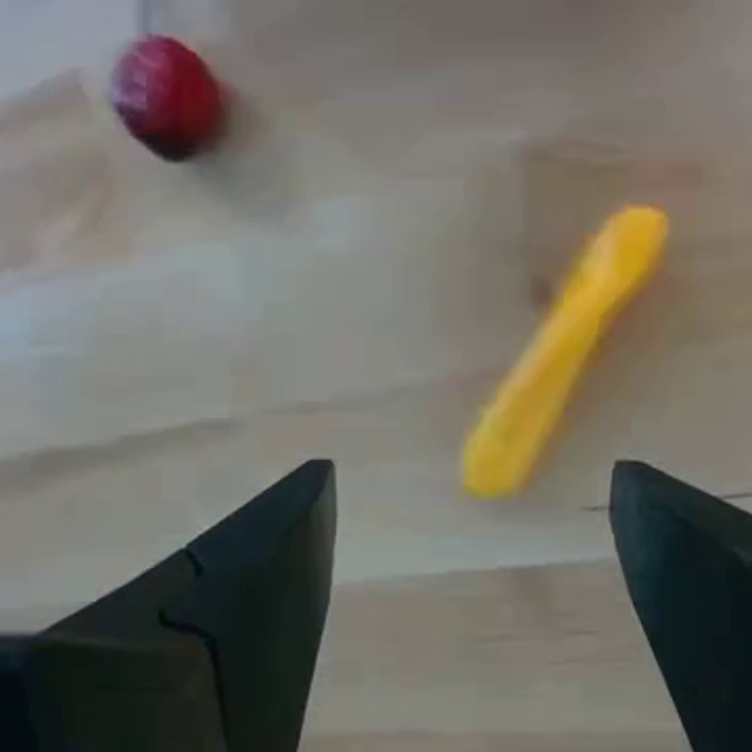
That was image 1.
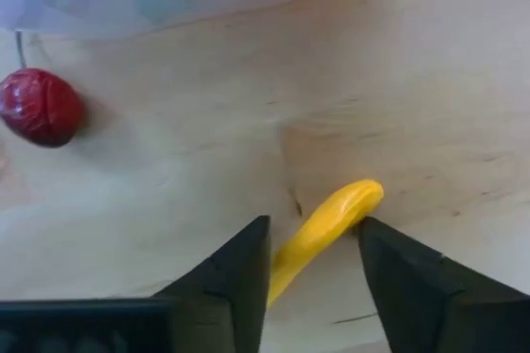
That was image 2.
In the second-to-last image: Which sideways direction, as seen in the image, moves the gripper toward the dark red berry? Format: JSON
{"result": "left"}
